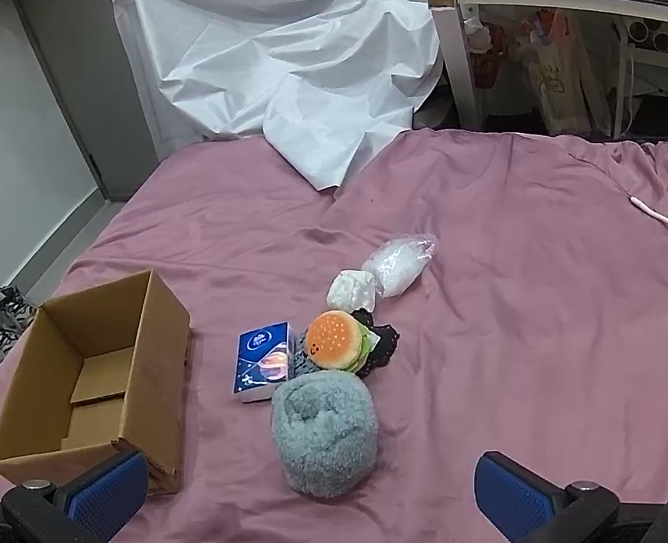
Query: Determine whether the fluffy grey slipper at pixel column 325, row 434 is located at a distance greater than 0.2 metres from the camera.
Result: yes
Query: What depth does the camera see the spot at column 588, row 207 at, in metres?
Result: 0.583 metres
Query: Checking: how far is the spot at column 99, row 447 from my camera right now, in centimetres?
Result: 34.3 centimetres
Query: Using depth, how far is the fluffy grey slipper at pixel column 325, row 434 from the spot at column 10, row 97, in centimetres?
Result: 172.0 centimetres
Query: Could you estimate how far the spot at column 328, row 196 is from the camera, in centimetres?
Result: 69.9 centimetres
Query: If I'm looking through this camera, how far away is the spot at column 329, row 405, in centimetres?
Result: 36.3 centimetres
